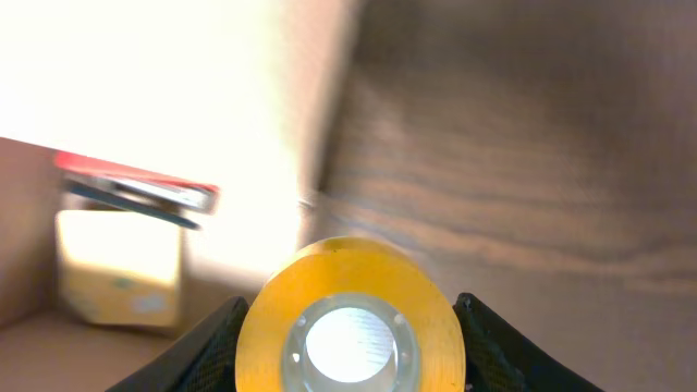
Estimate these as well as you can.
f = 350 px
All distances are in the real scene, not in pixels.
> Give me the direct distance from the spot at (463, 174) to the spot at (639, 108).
Roughly 12.6 centimetres.
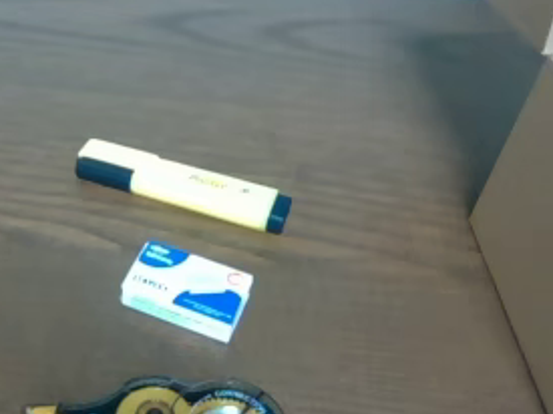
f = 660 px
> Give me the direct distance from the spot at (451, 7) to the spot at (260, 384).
Roughly 43.9 centimetres.
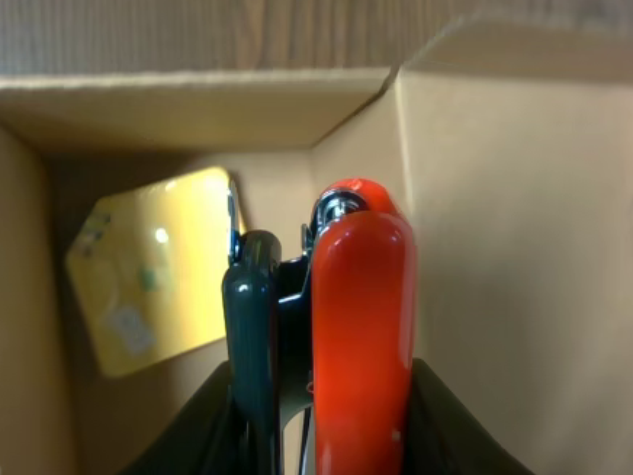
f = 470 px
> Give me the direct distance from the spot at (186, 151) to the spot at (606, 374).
Roughly 21.1 centimetres.
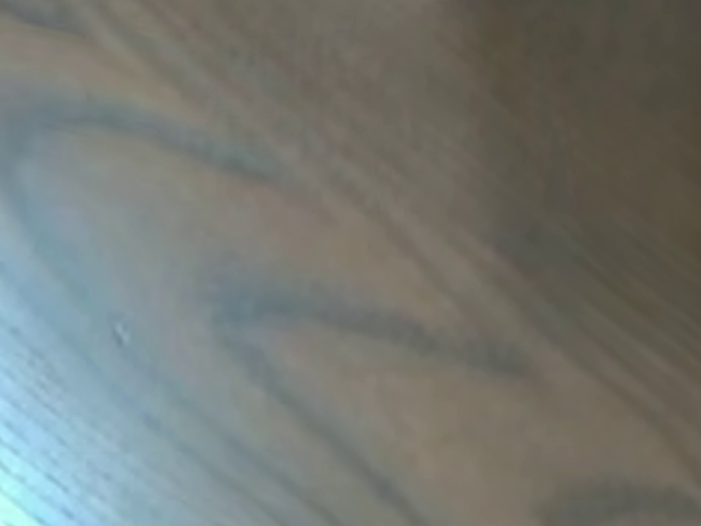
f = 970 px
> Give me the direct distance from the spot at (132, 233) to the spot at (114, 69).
Roughly 5.7 centimetres.
